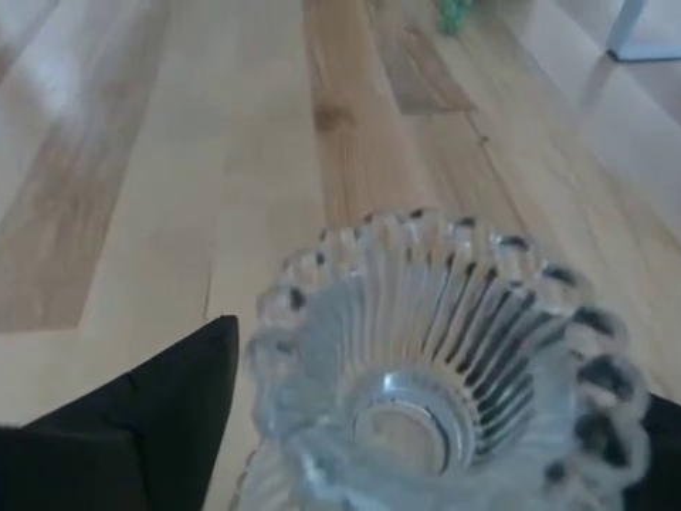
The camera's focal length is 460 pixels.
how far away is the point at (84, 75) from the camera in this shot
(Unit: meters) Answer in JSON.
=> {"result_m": 0.258}
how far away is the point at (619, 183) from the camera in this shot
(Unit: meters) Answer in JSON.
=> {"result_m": 0.199}
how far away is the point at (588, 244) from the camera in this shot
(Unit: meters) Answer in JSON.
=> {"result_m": 0.176}
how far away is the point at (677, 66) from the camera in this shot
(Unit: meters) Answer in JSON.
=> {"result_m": 0.264}
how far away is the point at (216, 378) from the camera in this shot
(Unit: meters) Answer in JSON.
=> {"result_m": 0.087}
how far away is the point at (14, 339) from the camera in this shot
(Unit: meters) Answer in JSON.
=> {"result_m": 0.144}
